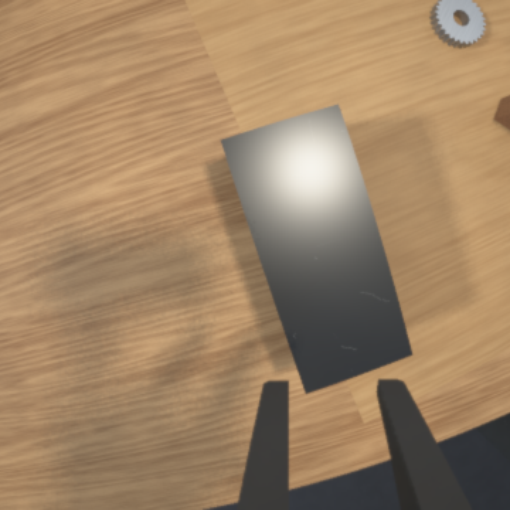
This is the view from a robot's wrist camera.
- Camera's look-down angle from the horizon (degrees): 84
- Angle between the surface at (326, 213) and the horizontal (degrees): 0
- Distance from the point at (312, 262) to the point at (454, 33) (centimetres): 15.7
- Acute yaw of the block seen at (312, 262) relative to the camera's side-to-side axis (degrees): 72
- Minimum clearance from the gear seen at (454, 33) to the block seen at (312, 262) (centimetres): 9.2
